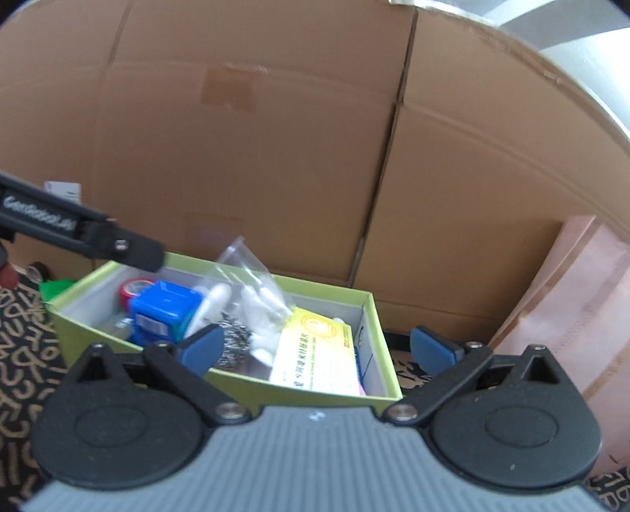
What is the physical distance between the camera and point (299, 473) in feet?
0.14

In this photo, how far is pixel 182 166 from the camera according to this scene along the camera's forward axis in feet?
1.06

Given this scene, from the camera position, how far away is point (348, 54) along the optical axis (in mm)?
294

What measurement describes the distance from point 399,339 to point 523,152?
0.34m

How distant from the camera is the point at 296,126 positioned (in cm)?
32.2

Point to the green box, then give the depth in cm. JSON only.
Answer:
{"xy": [236, 384], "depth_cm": 15.7}

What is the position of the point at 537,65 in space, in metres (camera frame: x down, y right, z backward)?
(-0.317, 0.356, -0.302)

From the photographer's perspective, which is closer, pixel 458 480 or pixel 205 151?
pixel 458 480

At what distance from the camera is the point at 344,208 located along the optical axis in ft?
1.19

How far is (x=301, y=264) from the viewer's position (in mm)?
382

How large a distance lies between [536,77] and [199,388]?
55.5cm

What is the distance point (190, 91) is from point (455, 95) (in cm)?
33.4

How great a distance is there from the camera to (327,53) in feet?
0.96

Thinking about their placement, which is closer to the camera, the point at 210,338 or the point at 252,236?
the point at 210,338

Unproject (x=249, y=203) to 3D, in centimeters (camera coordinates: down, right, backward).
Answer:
(-6.9, -8.3, -34.9)

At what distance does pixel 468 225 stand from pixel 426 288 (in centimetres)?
10.9

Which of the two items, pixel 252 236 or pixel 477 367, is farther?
pixel 252 236

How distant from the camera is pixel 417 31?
0.28m
